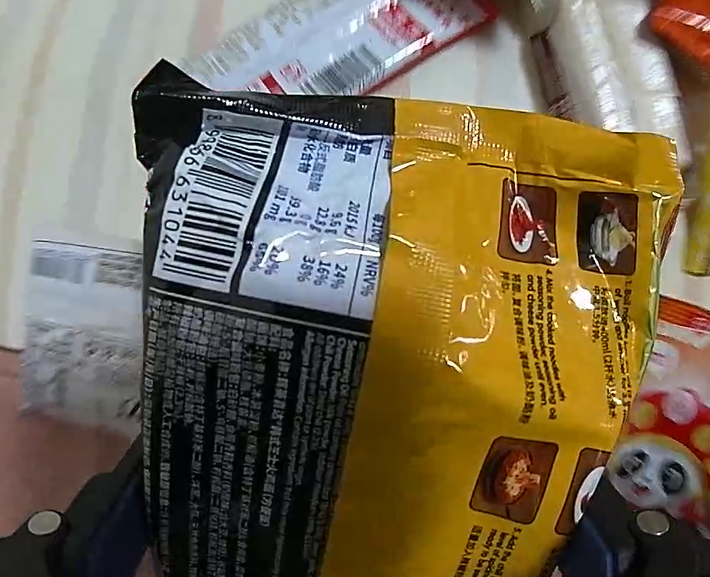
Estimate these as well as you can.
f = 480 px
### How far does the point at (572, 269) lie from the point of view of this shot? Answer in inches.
Roughly 3.1 inches.

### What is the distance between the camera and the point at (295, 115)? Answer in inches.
Roughly 3.1 inches.

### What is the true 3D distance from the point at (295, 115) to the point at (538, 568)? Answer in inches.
Roughly 3.7 inches.

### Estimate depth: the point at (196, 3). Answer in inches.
Roughly 6.9 inches.

